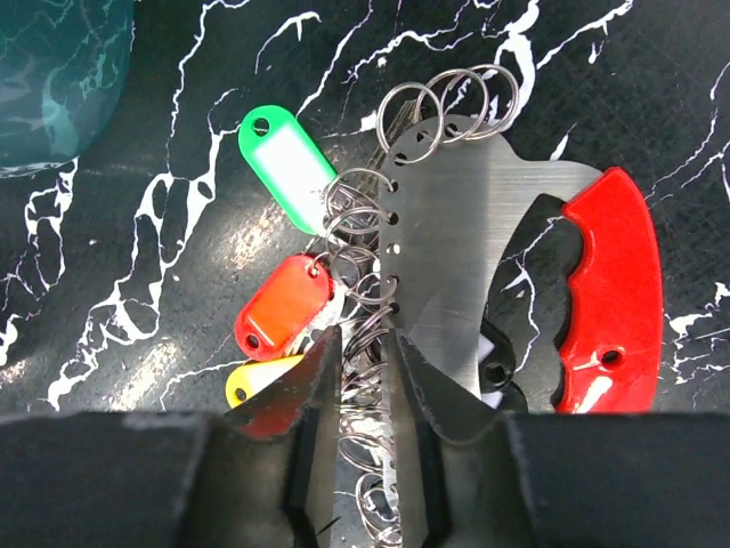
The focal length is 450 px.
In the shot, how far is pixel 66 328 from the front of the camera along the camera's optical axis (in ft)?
0.635

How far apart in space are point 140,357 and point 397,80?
0.151 meters

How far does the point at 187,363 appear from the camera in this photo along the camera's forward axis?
184 mm

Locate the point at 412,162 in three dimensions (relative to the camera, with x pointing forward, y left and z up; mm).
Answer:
(141, -13, 37)

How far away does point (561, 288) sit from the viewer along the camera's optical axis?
0.145 m

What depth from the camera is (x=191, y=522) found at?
39 mm

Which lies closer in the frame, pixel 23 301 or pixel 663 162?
pixel 663 162

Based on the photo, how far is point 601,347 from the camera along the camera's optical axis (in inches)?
5.64

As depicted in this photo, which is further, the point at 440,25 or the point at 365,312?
the point at 365,312

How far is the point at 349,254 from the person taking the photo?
0.509 feet

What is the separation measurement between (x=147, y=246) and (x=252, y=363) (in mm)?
62

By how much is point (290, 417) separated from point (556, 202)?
0.107 m

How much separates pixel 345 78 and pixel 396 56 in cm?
1.8

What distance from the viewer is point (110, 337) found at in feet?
0.623

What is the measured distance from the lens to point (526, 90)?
134 mm

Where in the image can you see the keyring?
[383,215]

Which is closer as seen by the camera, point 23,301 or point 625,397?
point 625,397

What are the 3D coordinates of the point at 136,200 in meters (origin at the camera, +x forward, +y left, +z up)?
(0.171, 0.090, 0.030)
